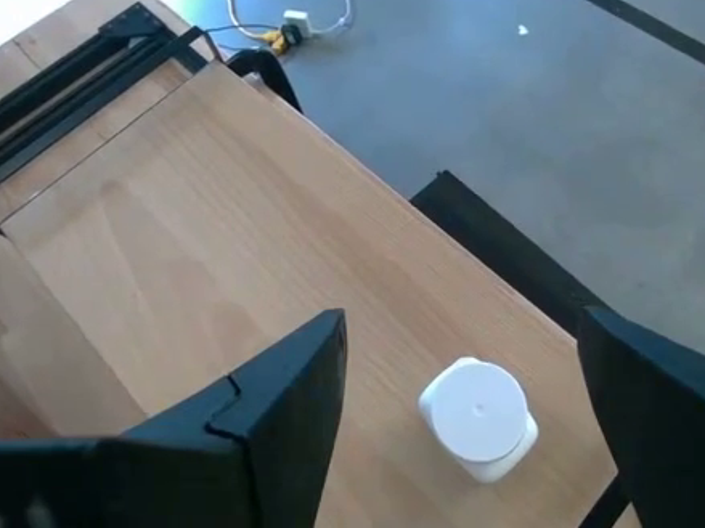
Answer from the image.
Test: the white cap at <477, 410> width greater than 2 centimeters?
yes

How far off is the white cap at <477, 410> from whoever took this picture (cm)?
approx. 20.8 centimeters

